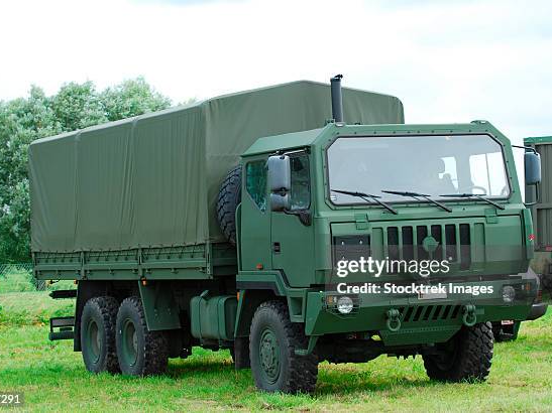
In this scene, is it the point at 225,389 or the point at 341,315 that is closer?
the point at 341,315

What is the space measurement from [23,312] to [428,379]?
51.4ft

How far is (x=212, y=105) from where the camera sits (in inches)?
517

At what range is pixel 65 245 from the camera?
17106 mm

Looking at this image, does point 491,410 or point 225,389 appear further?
point 225,389

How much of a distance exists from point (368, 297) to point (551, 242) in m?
9.15

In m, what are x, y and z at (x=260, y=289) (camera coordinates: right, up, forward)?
(-0.17, -0.91, 12.11)

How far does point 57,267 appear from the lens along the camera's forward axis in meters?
17.4

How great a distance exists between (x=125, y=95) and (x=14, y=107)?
4911mm

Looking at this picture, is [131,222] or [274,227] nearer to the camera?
[274,227]

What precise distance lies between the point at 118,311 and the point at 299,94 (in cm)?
446

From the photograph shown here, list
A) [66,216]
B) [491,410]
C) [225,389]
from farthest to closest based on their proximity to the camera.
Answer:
[66,216]
[225,389]
[491,410]

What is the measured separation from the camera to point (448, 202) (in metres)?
11.3

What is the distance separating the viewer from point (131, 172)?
15.1 metres

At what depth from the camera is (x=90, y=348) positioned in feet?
54.4

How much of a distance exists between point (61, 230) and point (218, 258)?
5033 millimetres

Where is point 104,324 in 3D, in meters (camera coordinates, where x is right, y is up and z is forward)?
(-2.46, -1.70, 15.87)

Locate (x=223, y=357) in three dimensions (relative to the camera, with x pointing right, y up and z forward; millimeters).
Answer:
(-830, -2387, 17542)

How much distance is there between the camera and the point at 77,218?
16.7m

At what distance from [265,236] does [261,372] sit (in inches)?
58.0

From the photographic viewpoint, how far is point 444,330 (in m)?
11.5

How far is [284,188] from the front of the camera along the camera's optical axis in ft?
35.1

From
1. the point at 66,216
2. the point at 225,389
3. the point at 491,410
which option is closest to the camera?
the point at 491,410
